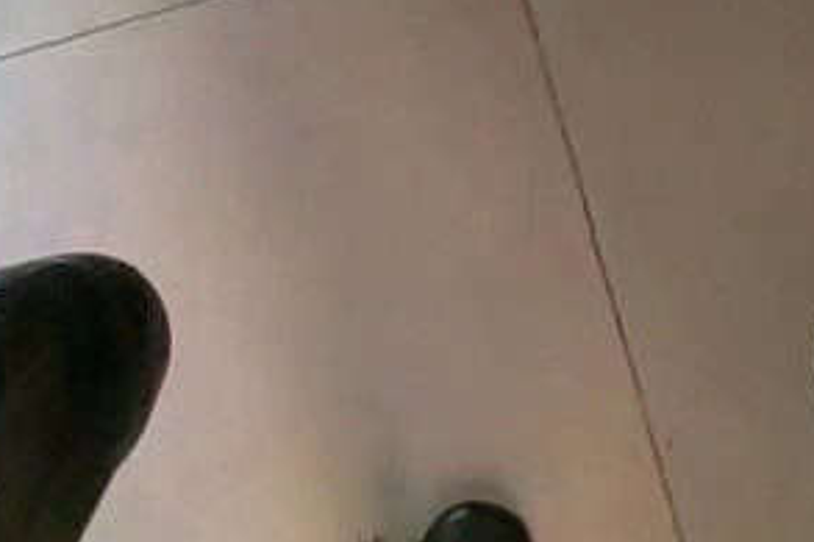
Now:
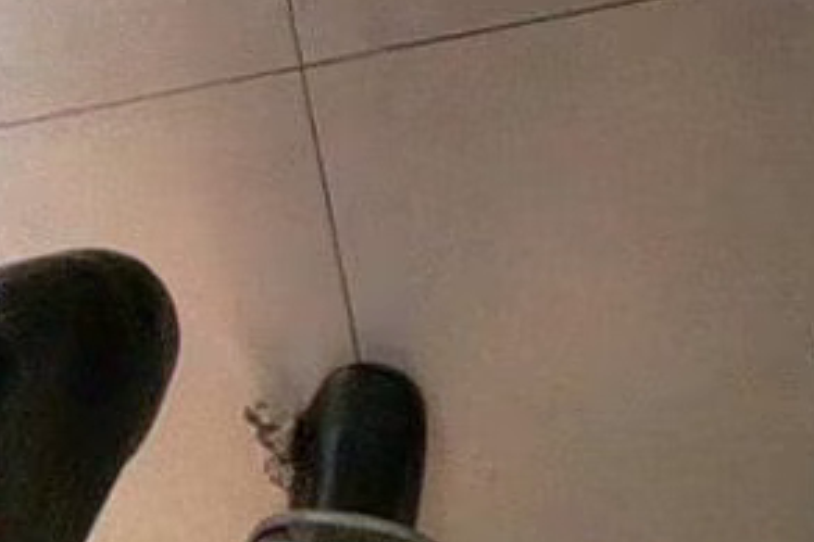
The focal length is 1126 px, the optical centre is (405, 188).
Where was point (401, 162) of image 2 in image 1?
out of view
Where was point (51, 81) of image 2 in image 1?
out of view
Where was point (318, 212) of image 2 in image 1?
[530, 48]
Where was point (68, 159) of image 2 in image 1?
[287, 19]
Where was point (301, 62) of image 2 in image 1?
out of view
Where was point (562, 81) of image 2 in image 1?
out of view
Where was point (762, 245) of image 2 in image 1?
out of view
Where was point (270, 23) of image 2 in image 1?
out of view
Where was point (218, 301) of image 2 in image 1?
[441, 141]
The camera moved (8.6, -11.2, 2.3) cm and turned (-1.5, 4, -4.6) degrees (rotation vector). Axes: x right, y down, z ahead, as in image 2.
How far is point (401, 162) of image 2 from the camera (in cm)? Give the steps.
Match in image 1: out of view, so can't triangulate
Depth by eye ≈ 65.7 cm
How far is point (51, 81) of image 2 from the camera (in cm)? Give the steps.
Match in image 1: out of view, so can't triangulate
Depth by eye ≈ 65.7 cm
